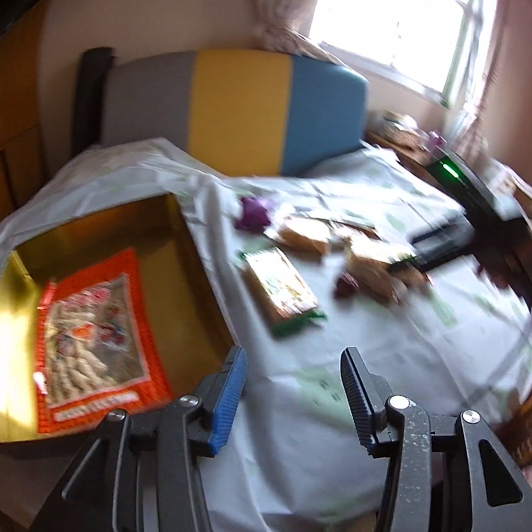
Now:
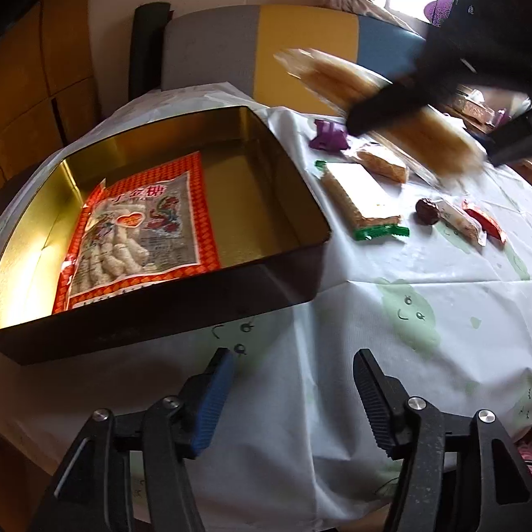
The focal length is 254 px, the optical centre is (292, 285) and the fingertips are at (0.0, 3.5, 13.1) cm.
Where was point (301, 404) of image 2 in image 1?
[244, 478]
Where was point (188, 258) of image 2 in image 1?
[138, 372]
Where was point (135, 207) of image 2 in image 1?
[85, 316]
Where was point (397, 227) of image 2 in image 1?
[314, 313]
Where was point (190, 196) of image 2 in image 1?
[131, 305]
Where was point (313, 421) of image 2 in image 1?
[257, 488]
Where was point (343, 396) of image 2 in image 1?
[276, 468]
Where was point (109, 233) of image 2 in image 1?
[69, 346]
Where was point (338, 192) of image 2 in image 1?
[257, 287]
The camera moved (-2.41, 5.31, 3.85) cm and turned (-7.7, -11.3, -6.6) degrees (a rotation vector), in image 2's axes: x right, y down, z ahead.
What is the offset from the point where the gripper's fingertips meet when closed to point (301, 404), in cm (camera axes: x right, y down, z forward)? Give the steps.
Same point in image 1: (244, 478)
Lens distortion: too large to triangulate
Estimated depth ~ 13.1 cm
Right of the camera ~ 0.5 cm
Down from the camera ~ 6.7 cm
Offset = (right, down, depth) - fingertips = (0.5, 6.7, 13.1) - (0.0, 3.5, 13.1) = (0.5, 3.2, 0.0) cm
Between the fingers? no
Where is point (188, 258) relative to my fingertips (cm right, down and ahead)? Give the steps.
Same point in image 1: (138, 372)
Lens distortion: too large to triangulate
Estimated depth ~ 16.7 cm
Right of the camera ~ -7.3 cm
Down from the camera ~ -1.9 cm
Offset = (right, down, depth) - fingertips = (-7.3, -1.9, 16.7) - (0.0, 3.5, 13.1) = (-7.3, -5.4, 3.6) cm
Between the fingers? no
